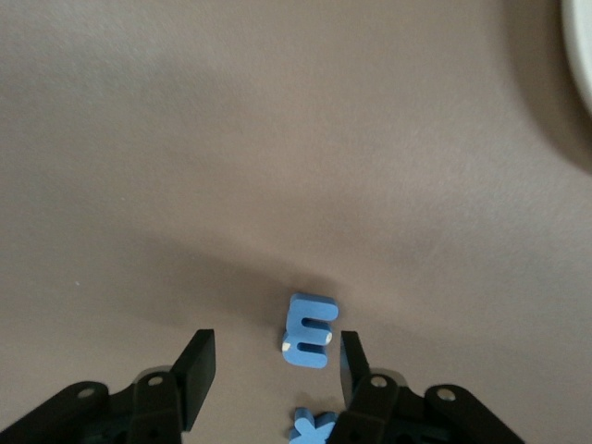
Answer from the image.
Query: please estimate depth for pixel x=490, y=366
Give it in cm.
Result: About 19.1 cm
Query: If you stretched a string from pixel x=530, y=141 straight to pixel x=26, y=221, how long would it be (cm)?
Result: About 24.1 cm
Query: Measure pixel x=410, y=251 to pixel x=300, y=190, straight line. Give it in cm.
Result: About 6.2 cm
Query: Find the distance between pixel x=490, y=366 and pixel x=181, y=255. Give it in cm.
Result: About 17.2 cm
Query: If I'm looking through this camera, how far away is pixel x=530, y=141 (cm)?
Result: About 16.4 cm
